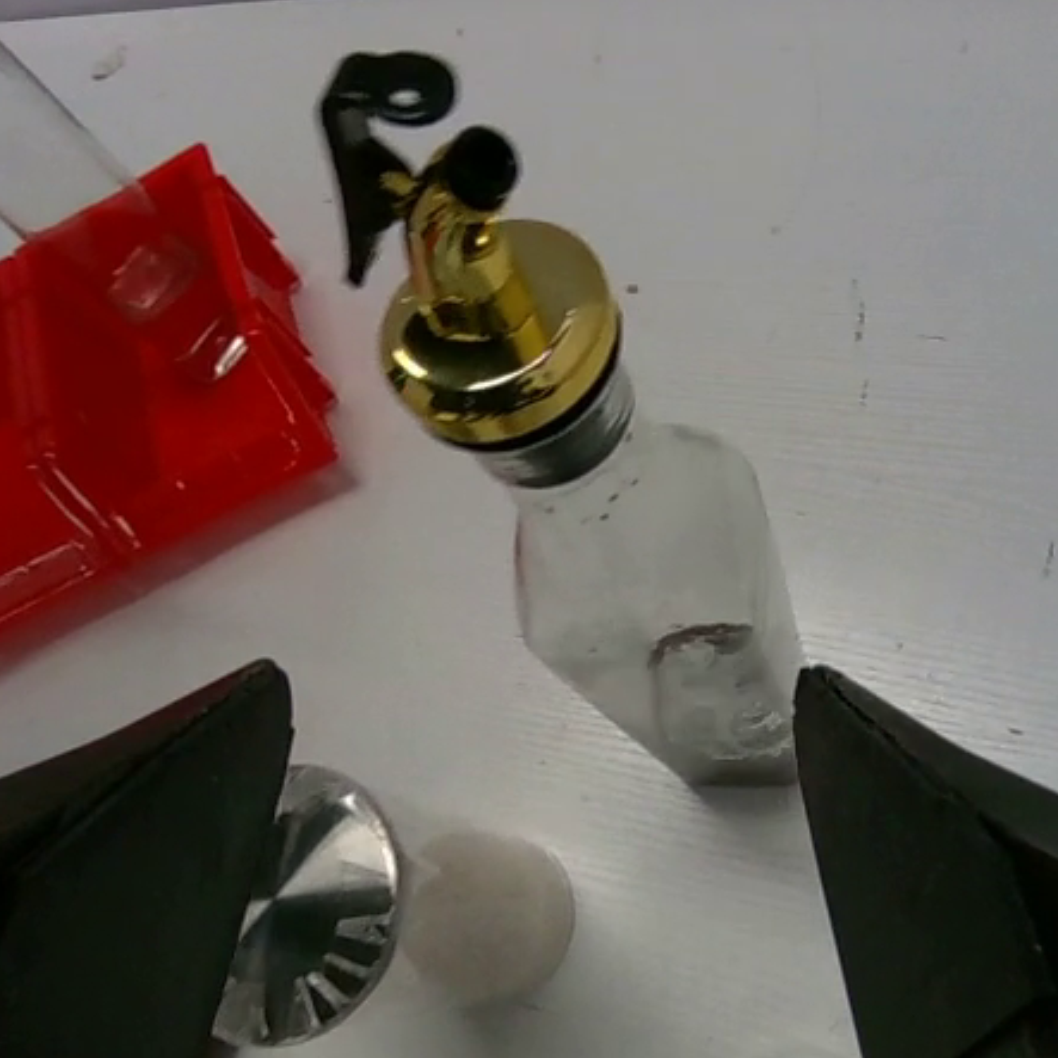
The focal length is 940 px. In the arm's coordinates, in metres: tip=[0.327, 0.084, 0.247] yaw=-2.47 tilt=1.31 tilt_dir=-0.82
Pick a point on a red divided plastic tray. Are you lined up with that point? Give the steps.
Red divided plastic tray: at (132, 457)
Where the gripper would land if it went straight down: (743, 860)
Gap right in the picture ≈ -0.299 m
Gap up in the picture ≈ 0.208 m
Picture right, in the arm's axes = (cos(yaw), sin(yaw)) = (cos(-2.47), sin(-2.47)) = (-0.783, -0.622)
Picture up, in the arm's axes = (-sin(yaw), cos(yaw)) = (0.622, -0.783)
Move = gap right × picture right + gap up × picture up = -0.299 × (-0.783, -0.622) + 0.208 × (0.622, -0.783) = (0.363, 0.023) m
New position = tip + move = (0.327, 0.084) + (0.363, 0.023) = (0.690, 0.107) m
Distance to move = √(0.363² + 0.023²) = 0.364 m
Lined up (within 0.02 m)? 0.364 ≥ 0.02, so no
